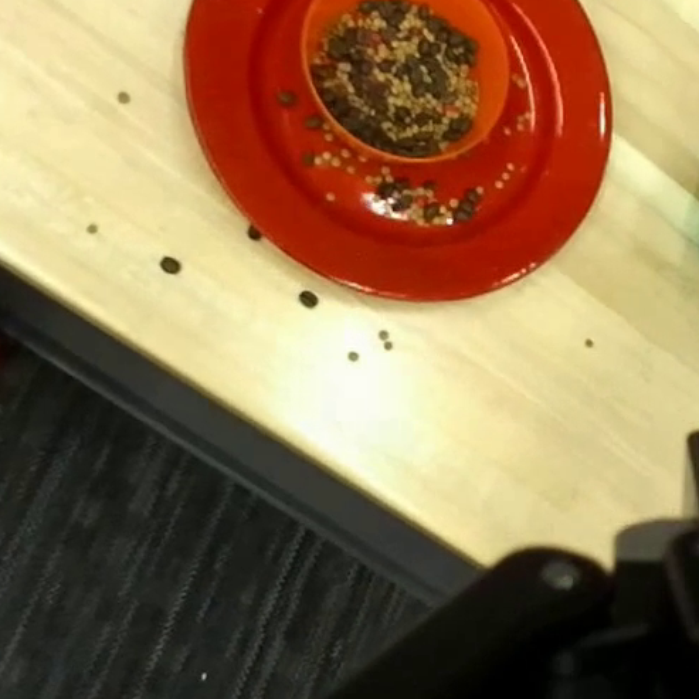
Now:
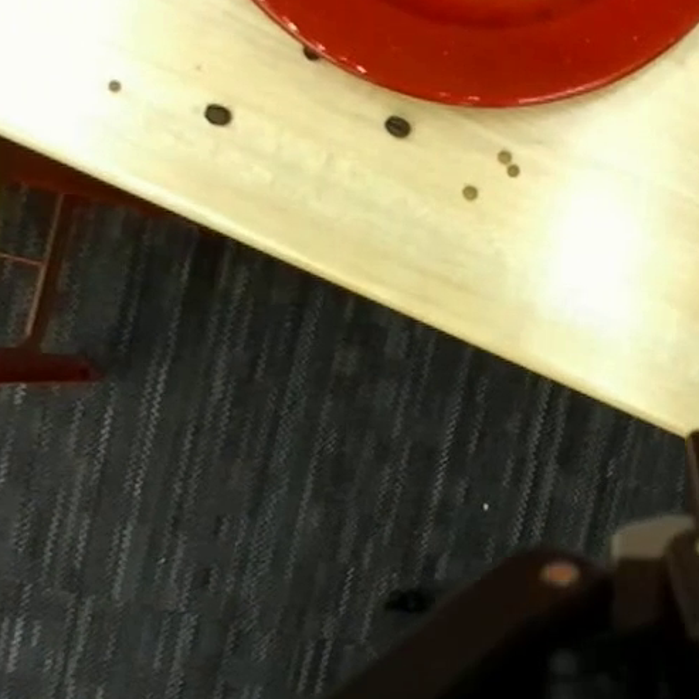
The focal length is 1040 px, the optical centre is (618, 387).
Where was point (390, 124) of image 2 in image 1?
[303, 296]
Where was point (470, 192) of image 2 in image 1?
[352, 355]
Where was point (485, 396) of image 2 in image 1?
[224, 564]
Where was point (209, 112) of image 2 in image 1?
[163, 262]
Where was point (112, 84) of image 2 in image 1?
[90, 227]
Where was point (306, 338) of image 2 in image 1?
[50, 484]
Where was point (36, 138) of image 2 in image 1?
[13, 254]
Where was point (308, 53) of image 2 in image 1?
[252, 232]
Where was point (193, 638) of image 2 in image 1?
out of view
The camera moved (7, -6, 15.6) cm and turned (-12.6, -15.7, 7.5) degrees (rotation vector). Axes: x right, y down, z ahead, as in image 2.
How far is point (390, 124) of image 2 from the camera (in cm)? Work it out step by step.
Match in image 1: (303, 296)
Lens distortion: small
With the camera's turn undone = (303, 296) rotated by (12.6, 15.7, -7.5) degrees = (567, 90)
Disparity in x = 567 − 390 = 177 px
Pixels from centre = 567 − 618 = -51 px
Depth = (focal length × move right − pixels from centre × move ahead) / disparity = (1040 × 7 − (-51) × 15.6) / 177 = (7280 − (-795.6)) / 177 = 8075.6 / 177 = 45.6 cm
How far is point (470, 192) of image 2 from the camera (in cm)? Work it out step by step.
Match in image 1: (352, 355)
Lens distortion: small
With the camera's turn undone = (352, 355) rotated by (12.6, 15.7, -7.5) degrees = (623, 142)
Disparity in x = 623 − 470 = 153 px
Pixels from centre = 623 − 618 = 5 px
Depth = (focal length × move right − pixels from centre × move ahead) / disparity = (1040 × 7 − 5 × 15.6) / 153 = (7280 − 78) / 153 = 7202 / 153 = 47.1 cm
